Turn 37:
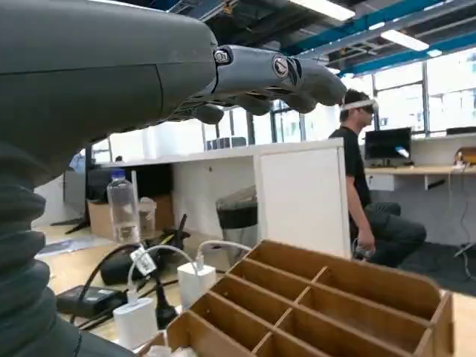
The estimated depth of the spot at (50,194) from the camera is 161.2 centimeters.
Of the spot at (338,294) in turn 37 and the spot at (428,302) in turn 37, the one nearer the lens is the spot at (428,302) in turn 37.
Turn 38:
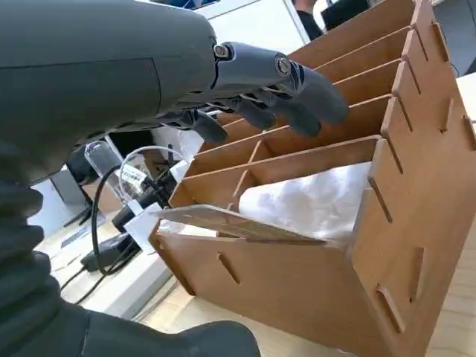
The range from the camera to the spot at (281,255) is 14.0 centimeters.
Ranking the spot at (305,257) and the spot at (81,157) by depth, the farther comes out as the spot at (81,157).
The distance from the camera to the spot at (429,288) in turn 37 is 20.5 centimeters.
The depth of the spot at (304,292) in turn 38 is 14.5 centimeters.
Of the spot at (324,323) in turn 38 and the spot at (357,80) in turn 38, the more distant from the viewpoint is the spot at (357,80) in turn 38.
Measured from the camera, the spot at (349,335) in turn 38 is 14.0 centimeters away.
